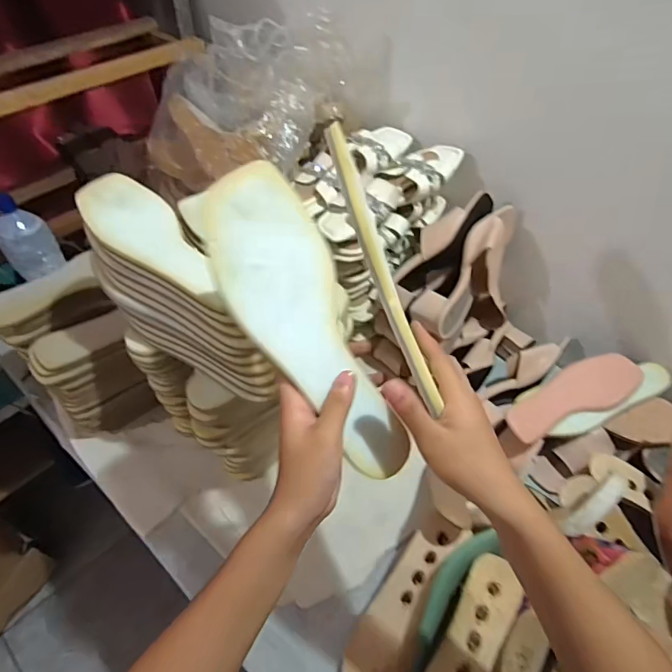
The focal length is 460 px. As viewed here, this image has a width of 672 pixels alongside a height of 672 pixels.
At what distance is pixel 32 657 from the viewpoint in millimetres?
1145

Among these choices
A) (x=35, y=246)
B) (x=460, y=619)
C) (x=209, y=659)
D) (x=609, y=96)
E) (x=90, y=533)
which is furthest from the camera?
(x=90, y=533)

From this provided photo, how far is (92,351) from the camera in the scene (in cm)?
62.3

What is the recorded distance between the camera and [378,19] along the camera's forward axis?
2.481 feet

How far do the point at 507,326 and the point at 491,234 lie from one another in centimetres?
21.6

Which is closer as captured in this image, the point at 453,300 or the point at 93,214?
the point at 93,214

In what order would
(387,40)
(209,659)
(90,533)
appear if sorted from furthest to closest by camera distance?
(90,533) → (387,40) → (209,659)

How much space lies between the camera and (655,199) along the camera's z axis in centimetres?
60.3

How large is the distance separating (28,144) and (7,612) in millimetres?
1114

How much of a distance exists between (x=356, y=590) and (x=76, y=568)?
1.06m

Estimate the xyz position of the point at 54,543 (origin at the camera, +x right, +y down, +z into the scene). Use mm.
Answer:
(-760, 572, 1278)

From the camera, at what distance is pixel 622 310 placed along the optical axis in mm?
706

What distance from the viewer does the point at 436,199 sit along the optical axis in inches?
31.74

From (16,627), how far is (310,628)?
105.8 centimetres

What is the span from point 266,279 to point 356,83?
0.63 metres

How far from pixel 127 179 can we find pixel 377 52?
48.6 cm

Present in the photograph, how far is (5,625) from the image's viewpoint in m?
1.16

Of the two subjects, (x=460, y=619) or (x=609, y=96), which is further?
(x=609, y=96)

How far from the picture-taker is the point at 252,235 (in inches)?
13.11

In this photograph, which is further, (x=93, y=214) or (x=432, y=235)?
(x=432, y=235)

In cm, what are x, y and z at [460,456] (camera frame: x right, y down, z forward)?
(8.7, 8.5, 31.3)

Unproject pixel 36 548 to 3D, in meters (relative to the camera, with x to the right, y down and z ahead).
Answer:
(-0.752, 0.543, 1.188)

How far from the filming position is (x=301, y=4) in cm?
81.7
